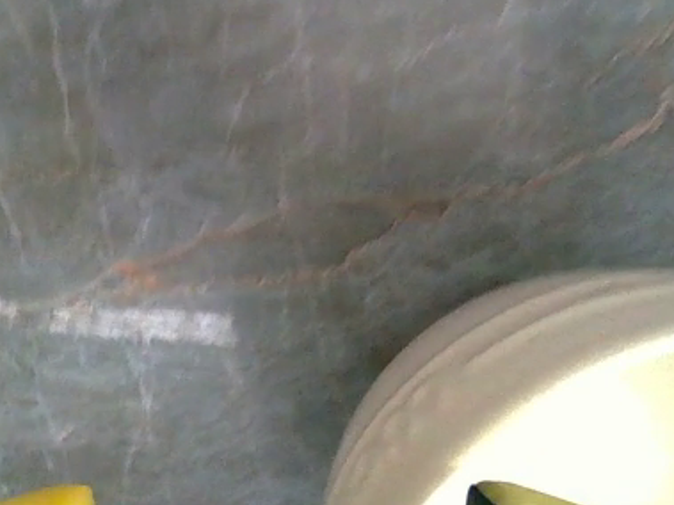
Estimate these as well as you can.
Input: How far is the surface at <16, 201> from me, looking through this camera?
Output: 13.1cm
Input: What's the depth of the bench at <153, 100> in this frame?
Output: 13.1cm
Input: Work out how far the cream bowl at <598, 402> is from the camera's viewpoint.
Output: 17.6cm
